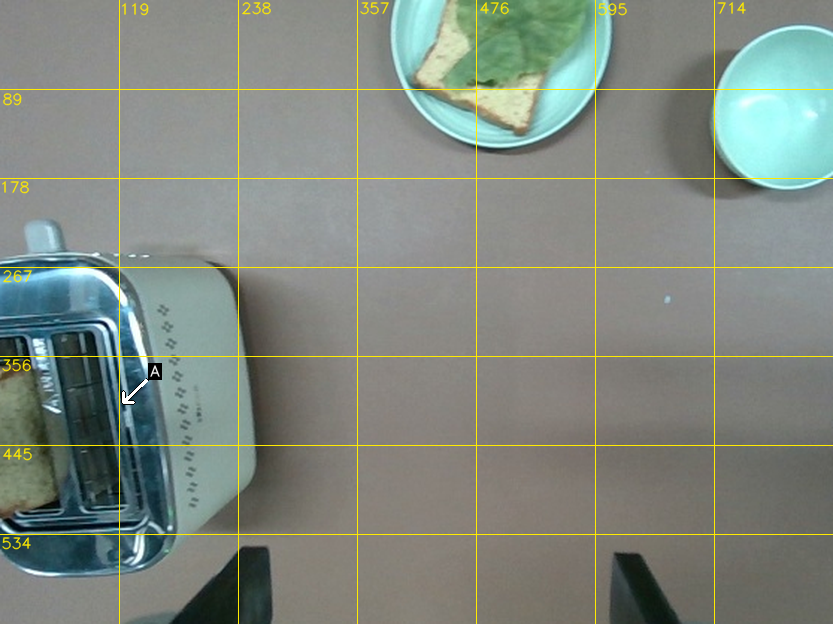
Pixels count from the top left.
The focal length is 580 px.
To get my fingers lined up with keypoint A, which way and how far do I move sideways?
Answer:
Left: 25.5 cm.
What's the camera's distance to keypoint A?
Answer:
42.9 cm.
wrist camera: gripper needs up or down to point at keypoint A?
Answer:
Up.
